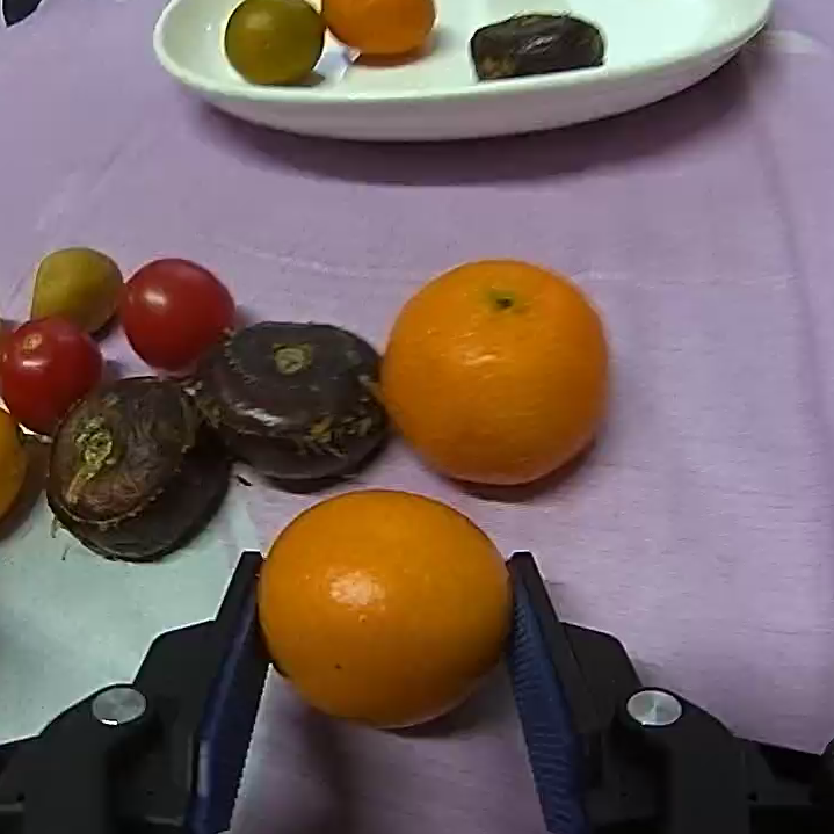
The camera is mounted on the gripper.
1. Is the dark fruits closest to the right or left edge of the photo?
Left.
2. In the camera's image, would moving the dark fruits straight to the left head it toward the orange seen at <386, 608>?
No.
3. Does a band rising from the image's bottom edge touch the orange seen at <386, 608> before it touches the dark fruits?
Yes.
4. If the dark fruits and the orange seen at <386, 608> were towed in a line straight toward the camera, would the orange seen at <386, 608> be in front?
Yes.
